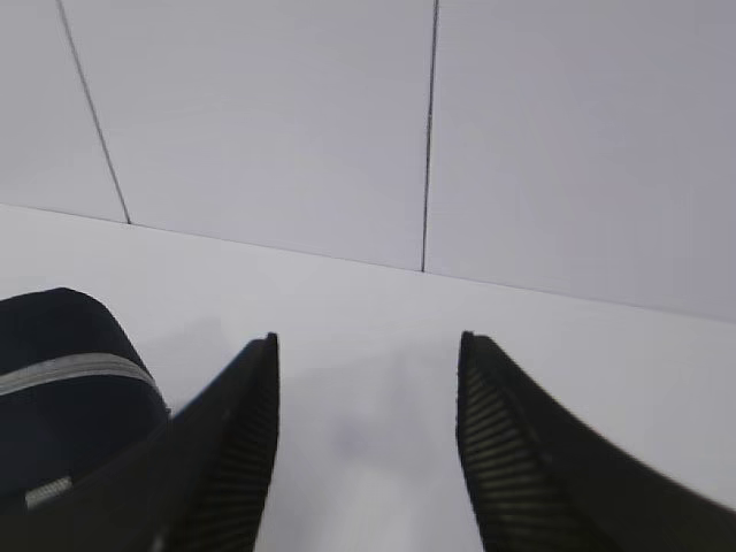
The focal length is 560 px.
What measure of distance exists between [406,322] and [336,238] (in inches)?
5.49

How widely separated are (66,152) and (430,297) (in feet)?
1.66

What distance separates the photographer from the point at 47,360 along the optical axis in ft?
0.95

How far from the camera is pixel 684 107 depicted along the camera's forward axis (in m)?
0.44

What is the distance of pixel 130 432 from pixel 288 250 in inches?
16.87

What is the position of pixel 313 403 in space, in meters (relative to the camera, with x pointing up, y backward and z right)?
(-0.134, -0.510, -0.052)

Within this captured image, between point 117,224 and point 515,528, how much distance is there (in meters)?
0.79

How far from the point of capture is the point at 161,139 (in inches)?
25.93

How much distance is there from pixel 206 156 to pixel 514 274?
1.214 ft

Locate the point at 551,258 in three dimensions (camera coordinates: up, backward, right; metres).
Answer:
(-0.003, -0.571, 0.182)

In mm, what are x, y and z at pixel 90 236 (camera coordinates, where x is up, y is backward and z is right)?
(25, -759, -374)

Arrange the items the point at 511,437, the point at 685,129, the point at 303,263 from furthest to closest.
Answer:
the point at 303,263 → the point at 685,129 → the point at 511,437

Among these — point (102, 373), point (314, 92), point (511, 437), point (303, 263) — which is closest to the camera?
point (511, 437)

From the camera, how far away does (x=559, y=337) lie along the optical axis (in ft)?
1.81

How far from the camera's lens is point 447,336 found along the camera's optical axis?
56.3 centimetres

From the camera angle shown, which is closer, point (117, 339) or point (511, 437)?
point (511, 437)

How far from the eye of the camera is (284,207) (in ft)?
2.15

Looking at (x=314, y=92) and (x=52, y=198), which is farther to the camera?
(x=52, y=198)

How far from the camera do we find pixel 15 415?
0.27 m

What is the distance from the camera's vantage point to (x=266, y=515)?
425 millimetres

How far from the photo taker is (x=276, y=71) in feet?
1.80

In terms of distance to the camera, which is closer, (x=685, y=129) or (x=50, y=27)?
(x=685, y=129)

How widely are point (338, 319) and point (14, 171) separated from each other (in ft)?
1.77
